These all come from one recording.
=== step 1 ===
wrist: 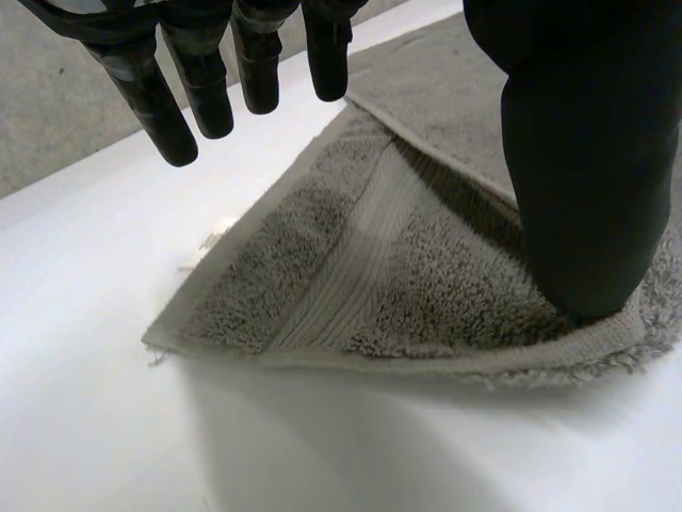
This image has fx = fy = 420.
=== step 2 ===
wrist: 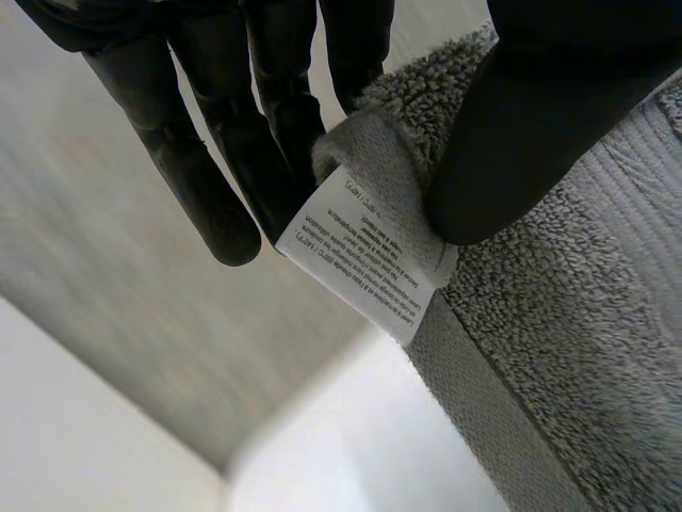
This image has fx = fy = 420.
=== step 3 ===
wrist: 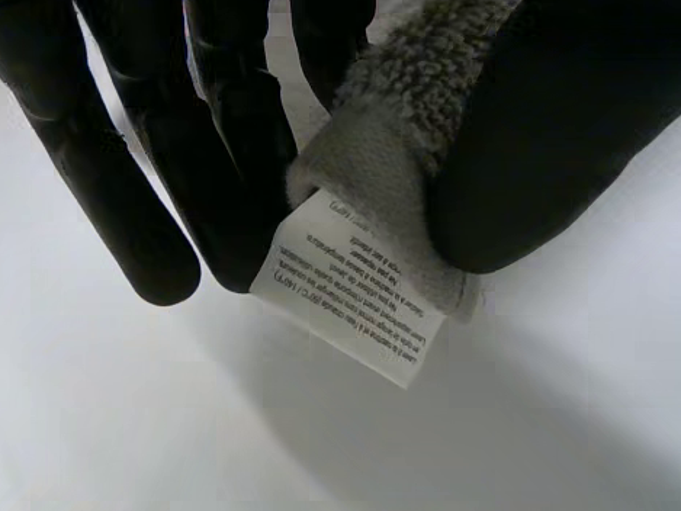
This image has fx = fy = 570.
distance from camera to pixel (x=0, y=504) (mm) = 300
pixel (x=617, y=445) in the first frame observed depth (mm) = 130
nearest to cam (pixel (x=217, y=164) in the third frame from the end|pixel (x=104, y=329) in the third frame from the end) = pixel (x=104, y=329) in the third frame from the end
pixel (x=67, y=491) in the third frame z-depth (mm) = 282
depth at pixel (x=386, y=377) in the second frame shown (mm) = 497
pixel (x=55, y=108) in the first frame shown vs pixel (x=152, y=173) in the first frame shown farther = pixel (x=55, y=108) in the first frame shown
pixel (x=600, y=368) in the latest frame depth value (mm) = 196
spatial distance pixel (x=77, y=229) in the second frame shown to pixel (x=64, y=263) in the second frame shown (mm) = 45
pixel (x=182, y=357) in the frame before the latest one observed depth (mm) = 547
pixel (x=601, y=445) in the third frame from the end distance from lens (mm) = 131
